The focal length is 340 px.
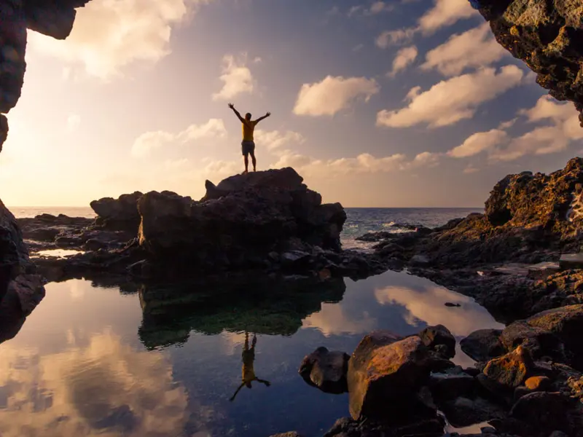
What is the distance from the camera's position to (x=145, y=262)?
22938 millimetres

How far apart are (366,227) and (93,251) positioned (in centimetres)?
6304

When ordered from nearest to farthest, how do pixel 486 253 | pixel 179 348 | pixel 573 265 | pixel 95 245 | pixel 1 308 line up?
pixel 179 348, pixel 1 308, pixel 573 265, pixel 486 253, pixel 95 245

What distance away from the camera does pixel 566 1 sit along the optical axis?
1049 centimetres

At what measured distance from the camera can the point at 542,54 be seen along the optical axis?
13.0m

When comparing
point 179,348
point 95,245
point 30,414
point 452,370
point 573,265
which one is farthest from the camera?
point 95,245

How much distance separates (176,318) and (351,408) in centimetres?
909

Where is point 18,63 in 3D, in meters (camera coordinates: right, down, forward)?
(-13.35, -7.61, 16.39)

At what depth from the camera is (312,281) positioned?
2134 centimetres

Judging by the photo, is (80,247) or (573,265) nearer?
(573,265)

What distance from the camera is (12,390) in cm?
759

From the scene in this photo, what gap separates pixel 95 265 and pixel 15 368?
16.8 meters

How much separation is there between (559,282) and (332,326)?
914 cm

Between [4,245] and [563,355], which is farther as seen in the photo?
[4,245]

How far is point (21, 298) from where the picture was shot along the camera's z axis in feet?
45.6

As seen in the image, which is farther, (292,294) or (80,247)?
(80,247)

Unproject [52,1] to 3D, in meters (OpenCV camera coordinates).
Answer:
(-13.02, -11.87, 18.28)

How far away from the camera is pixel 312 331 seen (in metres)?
12.0

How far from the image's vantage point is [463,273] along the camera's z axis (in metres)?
20.8

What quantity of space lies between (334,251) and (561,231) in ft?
53.2

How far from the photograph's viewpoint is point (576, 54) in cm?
1148

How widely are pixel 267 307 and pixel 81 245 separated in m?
28.0

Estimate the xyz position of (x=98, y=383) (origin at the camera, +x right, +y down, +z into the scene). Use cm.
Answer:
(-452, 387, 786)
